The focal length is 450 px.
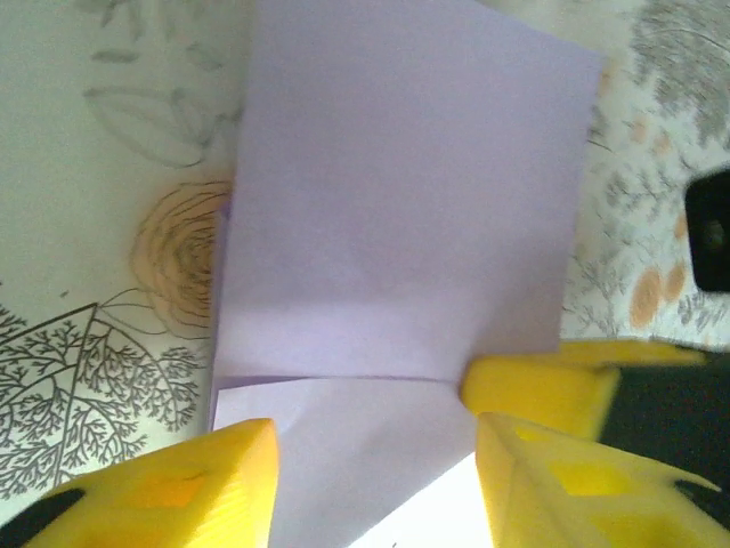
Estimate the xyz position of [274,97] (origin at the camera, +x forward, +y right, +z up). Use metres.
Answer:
(0.113, -0.024, 0.045)

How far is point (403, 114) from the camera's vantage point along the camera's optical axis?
12.1cm

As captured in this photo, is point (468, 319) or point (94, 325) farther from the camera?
point (468, 319)

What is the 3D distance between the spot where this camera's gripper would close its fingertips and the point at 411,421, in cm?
3.7

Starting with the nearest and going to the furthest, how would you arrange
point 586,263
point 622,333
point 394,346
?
point 394,346 < point 586,263 < point 622,333

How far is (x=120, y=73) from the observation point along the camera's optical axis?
0.10 m

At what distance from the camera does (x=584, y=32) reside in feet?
0.60

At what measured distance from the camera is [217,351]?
0.12 m

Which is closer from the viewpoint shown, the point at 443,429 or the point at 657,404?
the point at 657,404

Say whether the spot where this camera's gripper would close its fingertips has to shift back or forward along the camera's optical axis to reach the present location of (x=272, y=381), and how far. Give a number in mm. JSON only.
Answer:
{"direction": "forward", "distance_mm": 18}

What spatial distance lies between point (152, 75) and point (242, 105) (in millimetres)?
21

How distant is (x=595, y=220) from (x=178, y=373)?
0.20 metres

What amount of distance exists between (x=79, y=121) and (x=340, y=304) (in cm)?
7.3

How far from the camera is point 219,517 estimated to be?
0.06 meters

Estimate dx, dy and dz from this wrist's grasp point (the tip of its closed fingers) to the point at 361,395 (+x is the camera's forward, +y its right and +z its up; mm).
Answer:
(25, -4, 2)

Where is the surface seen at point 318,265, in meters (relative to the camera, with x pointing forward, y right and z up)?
(0.119, -0.013, 0.002)

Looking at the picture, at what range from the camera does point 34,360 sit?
9.6 centimetres

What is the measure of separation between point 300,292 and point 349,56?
0.06m

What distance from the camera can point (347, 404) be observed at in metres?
0.12

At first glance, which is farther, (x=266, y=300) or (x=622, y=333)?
(x=622, y=333)

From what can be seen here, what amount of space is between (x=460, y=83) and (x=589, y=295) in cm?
15.0

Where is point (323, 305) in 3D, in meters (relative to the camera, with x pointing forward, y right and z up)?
(0.120, -0.012, -0.008)

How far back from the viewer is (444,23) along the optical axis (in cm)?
12.1

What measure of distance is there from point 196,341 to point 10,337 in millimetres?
39

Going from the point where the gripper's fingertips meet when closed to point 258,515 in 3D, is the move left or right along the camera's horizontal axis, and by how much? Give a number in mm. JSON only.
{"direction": "left", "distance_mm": 22}

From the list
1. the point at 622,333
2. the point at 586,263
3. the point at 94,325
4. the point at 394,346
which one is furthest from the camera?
the point at 622,333

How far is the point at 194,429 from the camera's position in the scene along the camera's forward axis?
121 mm
